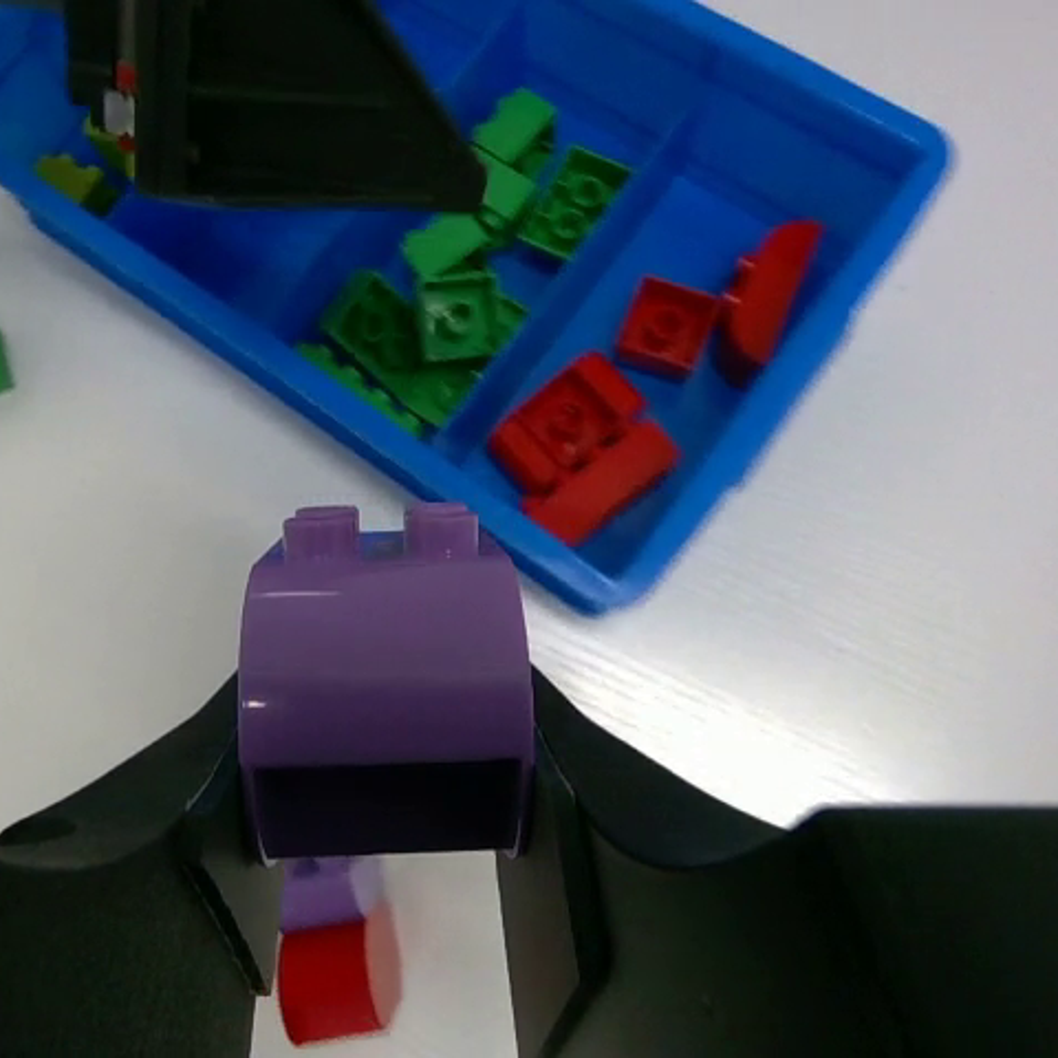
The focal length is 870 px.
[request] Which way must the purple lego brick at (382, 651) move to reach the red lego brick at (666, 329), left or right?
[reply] right
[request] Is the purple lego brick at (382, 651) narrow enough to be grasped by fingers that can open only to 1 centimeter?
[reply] No
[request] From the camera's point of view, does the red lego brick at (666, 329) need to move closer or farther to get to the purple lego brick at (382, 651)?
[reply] closer
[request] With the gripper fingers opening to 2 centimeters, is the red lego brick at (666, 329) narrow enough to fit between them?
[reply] No
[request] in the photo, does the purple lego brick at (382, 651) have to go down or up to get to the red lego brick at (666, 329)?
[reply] up
